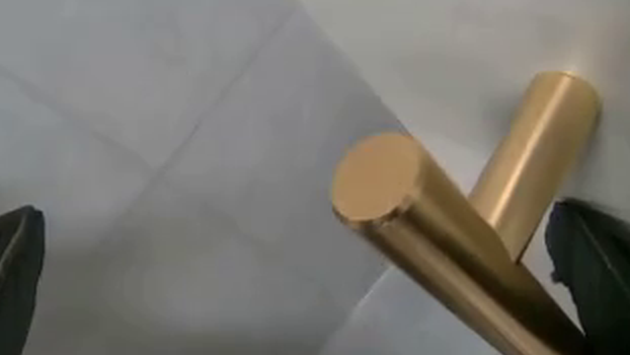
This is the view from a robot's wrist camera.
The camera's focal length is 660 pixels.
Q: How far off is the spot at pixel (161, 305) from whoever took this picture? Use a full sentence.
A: The spot at pixel (161, 305) has a depth from the camera of 28 in.
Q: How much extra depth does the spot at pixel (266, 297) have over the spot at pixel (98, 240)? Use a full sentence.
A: The extra depth of the spot at pixel (266, 297) over the spot at pixel (98, 240) is 6 in.
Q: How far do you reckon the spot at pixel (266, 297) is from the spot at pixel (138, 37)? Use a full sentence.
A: The spot at pixel (138, 37) lies at a distance from the spot at pixel (266, 297) of about 14 in.
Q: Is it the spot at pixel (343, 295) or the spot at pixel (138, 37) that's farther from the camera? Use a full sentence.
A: Seen from the camera, of the spot at pixel (343, 295) and the spot at pixel (138, 37) the further one is the spot at pixel (343, 295).
